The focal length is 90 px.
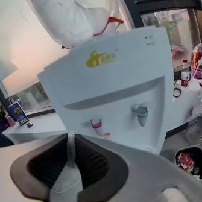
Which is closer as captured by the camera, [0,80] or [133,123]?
[133,123]

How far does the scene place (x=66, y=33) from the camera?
178 millimetres

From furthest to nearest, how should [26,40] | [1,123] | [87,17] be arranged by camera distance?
[1,123] > [26,40] > [87,17]

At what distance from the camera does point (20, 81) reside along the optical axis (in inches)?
29.58

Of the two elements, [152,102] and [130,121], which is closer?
[152,102]

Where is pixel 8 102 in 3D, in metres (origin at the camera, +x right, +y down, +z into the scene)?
(-1.205, 0.058, 0.803)

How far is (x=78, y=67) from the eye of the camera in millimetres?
160

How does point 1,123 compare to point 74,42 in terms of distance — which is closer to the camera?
point 74,42

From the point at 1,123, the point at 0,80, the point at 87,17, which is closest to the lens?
the point at 87,17

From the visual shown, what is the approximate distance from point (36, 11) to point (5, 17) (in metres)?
0.989

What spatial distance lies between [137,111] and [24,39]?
1029mm

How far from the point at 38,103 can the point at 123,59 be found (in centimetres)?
125.8

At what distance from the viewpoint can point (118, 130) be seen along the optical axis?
0.274m

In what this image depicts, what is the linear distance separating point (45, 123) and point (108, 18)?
0.899 metres

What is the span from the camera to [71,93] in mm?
188

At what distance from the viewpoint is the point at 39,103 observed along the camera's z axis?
105.3 centimetres

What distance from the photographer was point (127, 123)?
25.9 centimetres

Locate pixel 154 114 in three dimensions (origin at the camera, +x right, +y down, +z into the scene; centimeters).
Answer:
(13.8, 3.6, 23.7)

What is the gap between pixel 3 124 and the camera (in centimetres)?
82.2

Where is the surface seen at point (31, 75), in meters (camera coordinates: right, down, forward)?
(-0.715, -0.262, 0.735)

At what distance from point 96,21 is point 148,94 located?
0.637ft

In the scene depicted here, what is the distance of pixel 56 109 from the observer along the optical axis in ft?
0.696

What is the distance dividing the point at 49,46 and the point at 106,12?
2.320 feet
